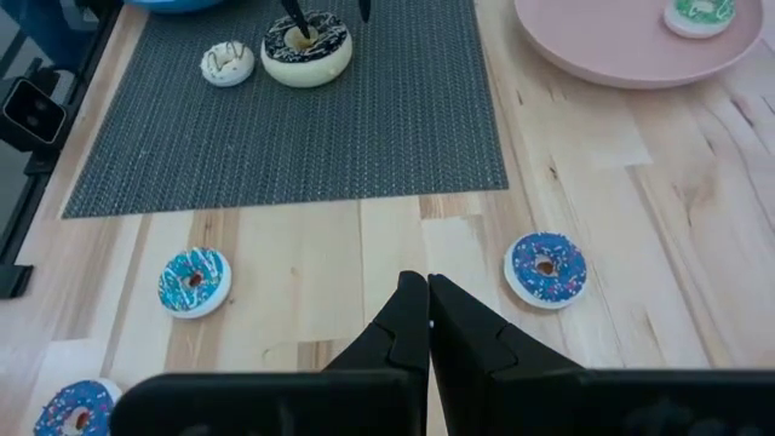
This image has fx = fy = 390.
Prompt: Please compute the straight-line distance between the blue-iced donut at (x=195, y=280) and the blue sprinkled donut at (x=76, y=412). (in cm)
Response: 9.7

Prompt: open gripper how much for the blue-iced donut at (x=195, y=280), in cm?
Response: 4.6

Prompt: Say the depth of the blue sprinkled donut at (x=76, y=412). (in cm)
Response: 23.0

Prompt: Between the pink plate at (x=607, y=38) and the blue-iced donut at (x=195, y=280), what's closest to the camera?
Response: blue-iced donut

